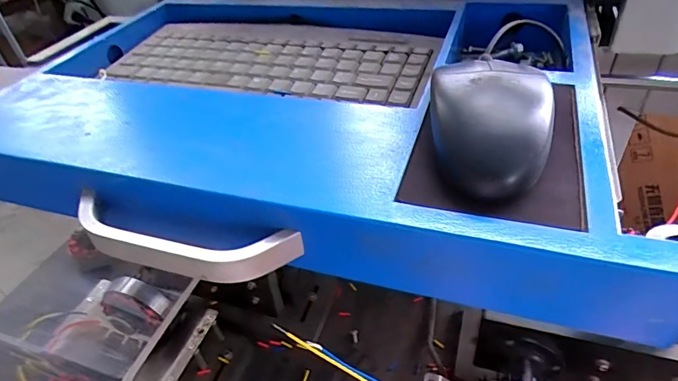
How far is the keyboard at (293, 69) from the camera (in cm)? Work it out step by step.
Edges: (135, 46), (430, 74)
Real span ≈ 25.4 cm
Span in pixels = √((430 − 135)² + (74 − 46)²) = 296 px
Focal length ≈ 440 px
Depth = focal length × real span / span in pixels = 440 × 25.4 / 296 = 37.8 cm
